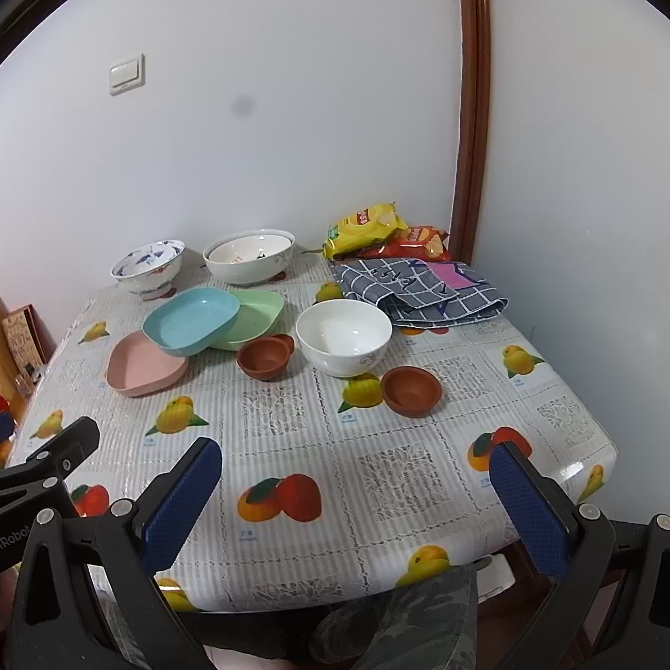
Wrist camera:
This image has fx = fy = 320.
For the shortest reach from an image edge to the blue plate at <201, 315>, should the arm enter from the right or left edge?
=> left
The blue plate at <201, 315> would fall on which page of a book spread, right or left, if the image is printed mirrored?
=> right
